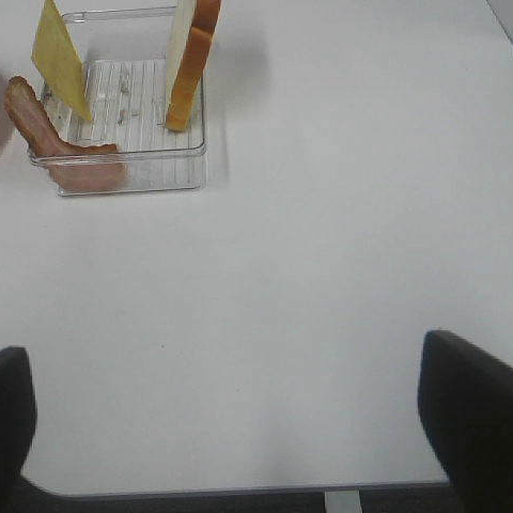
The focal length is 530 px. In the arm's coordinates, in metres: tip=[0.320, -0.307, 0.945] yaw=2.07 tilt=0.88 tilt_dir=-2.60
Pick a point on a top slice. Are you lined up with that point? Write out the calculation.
Top slice: pixel (195, 20)
Going straight down, the gripper lands at: (225, 476)
Error right in the picture ≈ -0.018 m
Error up in the picture ≈ 0.299 m
Picture right, in the arm's axes = (cos(yaw), sin(yaw)) = (cos(2.07), sin(2.07)) = (-0.479, 0.878)
Picture up, in the arm's axes = (-sin(yaw), cos(yaw)) = (-0.878, -0.479)
Move = error right × picture right + error up × picture up = -0.018 × (-0.479, 0.878) + 0.299 × (-0.878, -0.479) = (-0.254, -0.159) m
New position = tip + move = (0.320, -0.307) + (-0.254, -0.159) = (0.066, -0.466) m
Distance to move = √((-0.254)² + (-0.159)²) = 0.300 m
Lined up (within 0.02 m)? 0.300 ≥ 0.02, so no
